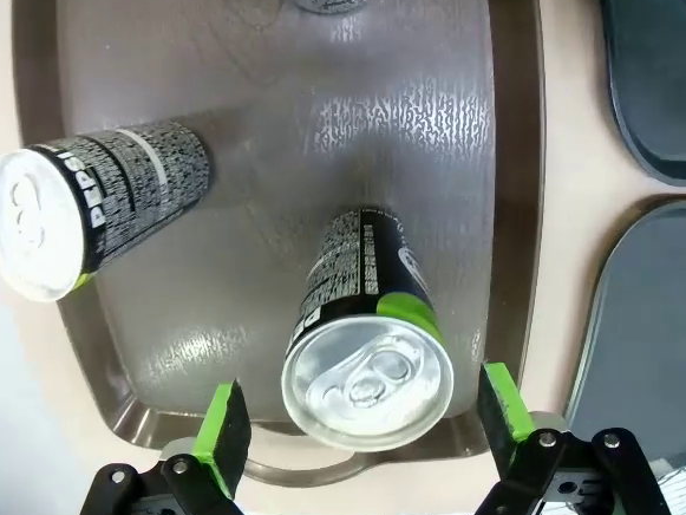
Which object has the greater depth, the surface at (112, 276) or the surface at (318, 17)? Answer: The surface at (112, 276) is the more distant one.
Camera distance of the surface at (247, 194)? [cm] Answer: Approximately 22.8 centimetres.
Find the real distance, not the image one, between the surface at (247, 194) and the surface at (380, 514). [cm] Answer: They're about 29.5 centimetres apart.
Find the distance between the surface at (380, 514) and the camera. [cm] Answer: The depth is 33.2 centimetres.
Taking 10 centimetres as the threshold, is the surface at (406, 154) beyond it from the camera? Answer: Yes
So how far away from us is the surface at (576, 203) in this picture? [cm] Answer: I'd say 22.3 centimetres.
